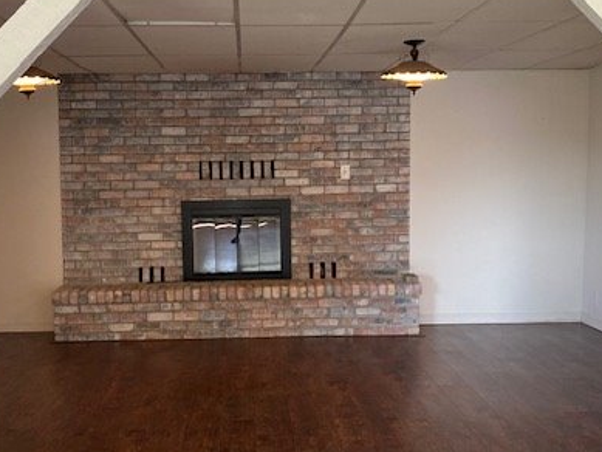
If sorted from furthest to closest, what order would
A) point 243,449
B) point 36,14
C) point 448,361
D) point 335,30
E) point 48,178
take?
point 48,178 → point 448,361 → point 335,30 → point 243,449 → point 36,14

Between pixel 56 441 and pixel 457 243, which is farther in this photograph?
pixel 457 243

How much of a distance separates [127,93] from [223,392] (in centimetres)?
308

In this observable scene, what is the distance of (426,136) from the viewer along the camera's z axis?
6.77 m

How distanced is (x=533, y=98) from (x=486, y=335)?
2220mm

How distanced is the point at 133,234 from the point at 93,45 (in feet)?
6.79

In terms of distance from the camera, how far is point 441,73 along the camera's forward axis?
4916 millimetres

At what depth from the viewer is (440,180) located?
22.3ft

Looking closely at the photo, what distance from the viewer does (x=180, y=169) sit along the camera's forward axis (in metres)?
6.58

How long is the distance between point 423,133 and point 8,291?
4.07 m

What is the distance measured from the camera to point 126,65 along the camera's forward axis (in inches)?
234

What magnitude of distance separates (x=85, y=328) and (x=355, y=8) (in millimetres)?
3748

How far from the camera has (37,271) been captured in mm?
6550

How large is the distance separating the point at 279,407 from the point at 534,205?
362 cm

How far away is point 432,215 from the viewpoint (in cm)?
680

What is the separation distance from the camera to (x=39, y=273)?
21.5 feet

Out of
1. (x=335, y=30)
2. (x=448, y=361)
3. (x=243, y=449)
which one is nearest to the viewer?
(x=243, y=449)

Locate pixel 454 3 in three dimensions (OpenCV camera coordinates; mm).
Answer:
(802, -1163, 3901)

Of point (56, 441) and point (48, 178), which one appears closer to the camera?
point (56, 441)

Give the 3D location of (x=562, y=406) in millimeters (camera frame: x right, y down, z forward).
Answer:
(1590, 1099, 4450)

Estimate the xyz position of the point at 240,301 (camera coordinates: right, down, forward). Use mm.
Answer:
(-530, 659, 6348)

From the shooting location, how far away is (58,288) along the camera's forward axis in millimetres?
6450
